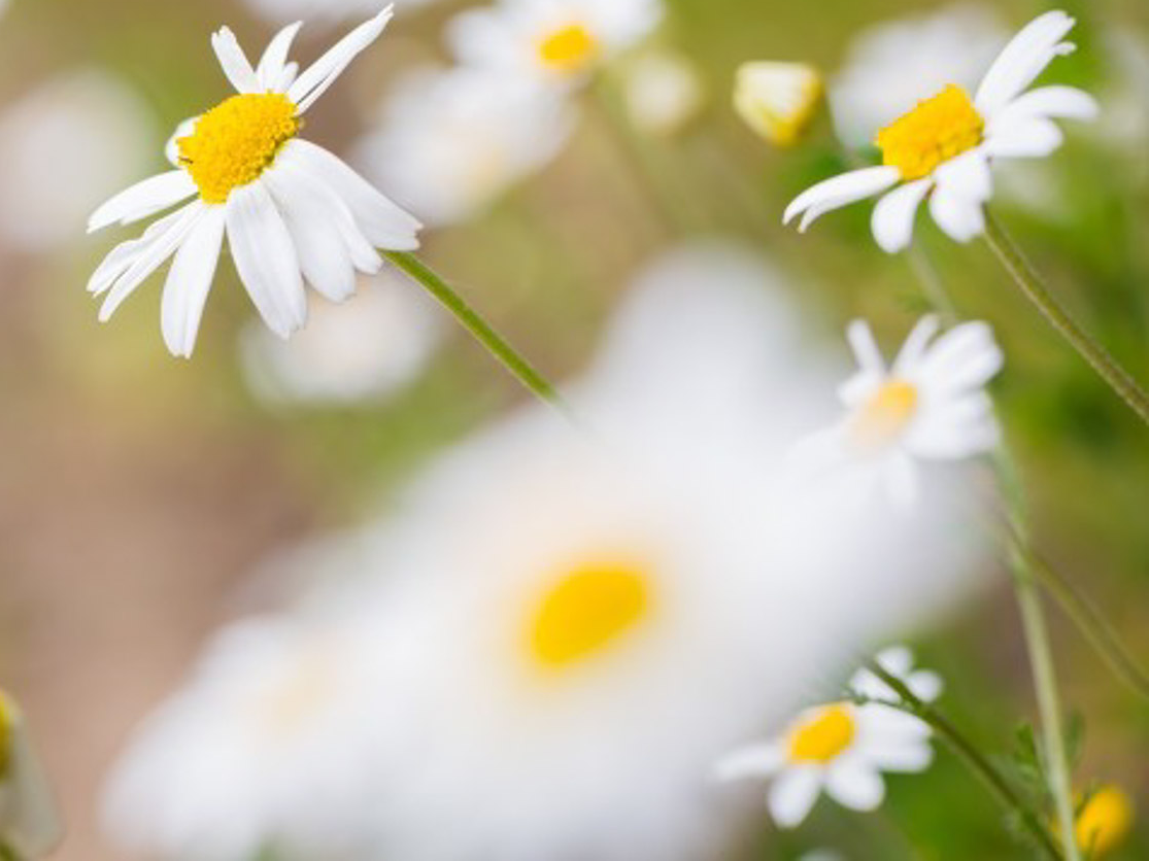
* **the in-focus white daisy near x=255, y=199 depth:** 167 millimeters
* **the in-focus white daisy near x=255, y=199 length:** 22 millimeters
